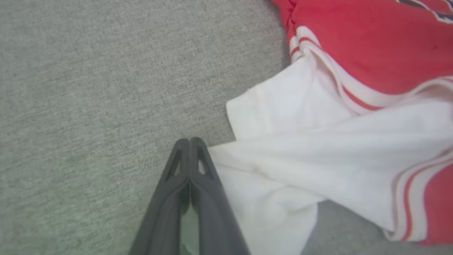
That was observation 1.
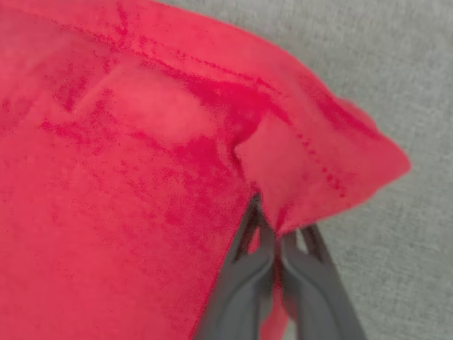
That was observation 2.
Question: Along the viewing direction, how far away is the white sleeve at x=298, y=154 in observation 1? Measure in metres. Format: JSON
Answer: {"answer_m": 0.104}

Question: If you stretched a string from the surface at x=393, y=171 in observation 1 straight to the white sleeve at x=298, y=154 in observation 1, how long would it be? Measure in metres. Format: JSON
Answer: {"answer_m": 0.046}

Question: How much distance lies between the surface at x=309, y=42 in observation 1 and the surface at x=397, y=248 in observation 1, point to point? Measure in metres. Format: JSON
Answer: {"answer_m": 0.107}

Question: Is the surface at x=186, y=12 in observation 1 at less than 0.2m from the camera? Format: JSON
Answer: {"answer": true}

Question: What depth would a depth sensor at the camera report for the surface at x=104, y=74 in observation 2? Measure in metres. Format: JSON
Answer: {"answer_m": 0.147}

